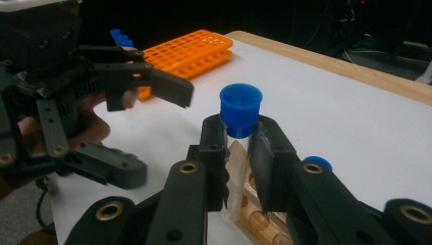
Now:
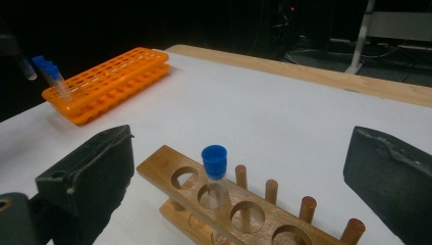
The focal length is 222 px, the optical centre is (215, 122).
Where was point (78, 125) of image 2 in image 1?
[141, 100]
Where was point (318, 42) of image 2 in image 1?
[387, 43]
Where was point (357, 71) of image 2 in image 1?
[430, 82]
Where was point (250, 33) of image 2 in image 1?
[309, 25]
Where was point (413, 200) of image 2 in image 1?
on the gripper
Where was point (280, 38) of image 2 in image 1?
[342, 34]
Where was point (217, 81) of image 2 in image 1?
[281, 75]
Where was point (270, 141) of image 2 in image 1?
[338, 151]
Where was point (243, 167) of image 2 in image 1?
hidden
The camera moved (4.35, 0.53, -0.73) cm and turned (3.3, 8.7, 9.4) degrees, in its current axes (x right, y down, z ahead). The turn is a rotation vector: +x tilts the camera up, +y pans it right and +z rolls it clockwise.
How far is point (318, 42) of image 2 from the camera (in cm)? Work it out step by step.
In image 1: (387, 43)
Lens distortion: small
Without the rotation = (387, 43) rotated by (-3.3, -8.7, -9.4) degrees = (324, 42)
Parallax in x = 324 - 318 = 6 px, too small to triangulate
Depth by eye: about 167.6 cm
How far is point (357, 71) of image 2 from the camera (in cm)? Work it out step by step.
In image 1: (430, 82)
Lens distortion: small
Without the rotation = (430, 82) rotated by (-3.3, -8.7, -9.4) degrees = (364, 71)
Parallax in x = 364 - 357 = 7 px, too small to triangulate
Depth by eye: about 155.5 cm
